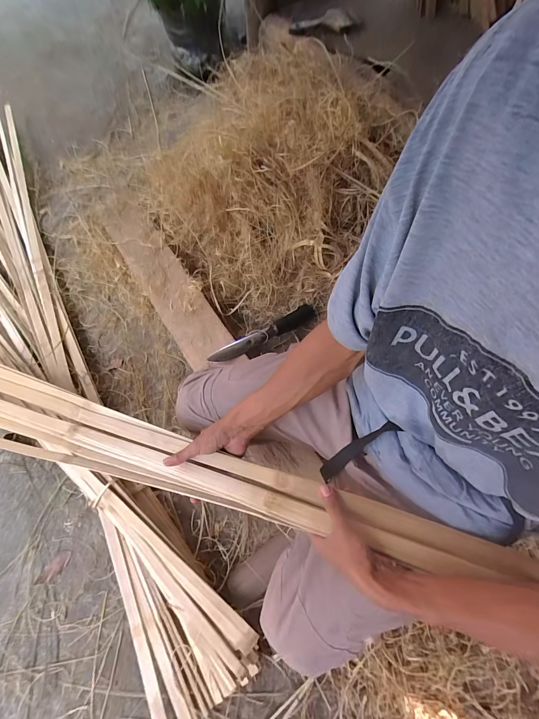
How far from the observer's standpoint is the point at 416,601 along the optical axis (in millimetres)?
344

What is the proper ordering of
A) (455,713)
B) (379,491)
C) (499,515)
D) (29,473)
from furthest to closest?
1. (29,473)
2. (455,713)
3. (379,491)
4. (499,515)

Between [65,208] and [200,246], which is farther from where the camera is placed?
[65,208]

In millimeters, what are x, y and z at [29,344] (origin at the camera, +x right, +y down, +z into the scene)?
(-633, -40, 816)

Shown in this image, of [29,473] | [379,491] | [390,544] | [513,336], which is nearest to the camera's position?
[513,336]

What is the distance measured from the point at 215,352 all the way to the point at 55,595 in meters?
0.641

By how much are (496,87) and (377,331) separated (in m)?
0.187

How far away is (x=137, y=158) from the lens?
1002 millimetres

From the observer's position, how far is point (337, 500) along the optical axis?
17.69 inches

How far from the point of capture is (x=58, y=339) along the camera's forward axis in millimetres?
818

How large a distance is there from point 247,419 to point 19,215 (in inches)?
41.57

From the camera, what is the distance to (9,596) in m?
0.688

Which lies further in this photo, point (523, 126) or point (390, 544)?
point (390, 544)

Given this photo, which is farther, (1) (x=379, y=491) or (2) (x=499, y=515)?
(1) (x=379, y=491)

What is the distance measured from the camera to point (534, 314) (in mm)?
183

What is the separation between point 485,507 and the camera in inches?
14.81

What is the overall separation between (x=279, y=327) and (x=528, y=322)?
0.632 metres

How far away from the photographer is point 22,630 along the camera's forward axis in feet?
2.188

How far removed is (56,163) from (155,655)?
1484 mm

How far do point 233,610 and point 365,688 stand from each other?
293mm

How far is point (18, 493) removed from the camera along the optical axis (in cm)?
75.6

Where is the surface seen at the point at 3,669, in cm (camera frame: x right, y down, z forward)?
(-55.4, 64.7, 64.5)

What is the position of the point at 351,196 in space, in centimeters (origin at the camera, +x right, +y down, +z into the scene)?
(21.7, -43.2, 82.0)
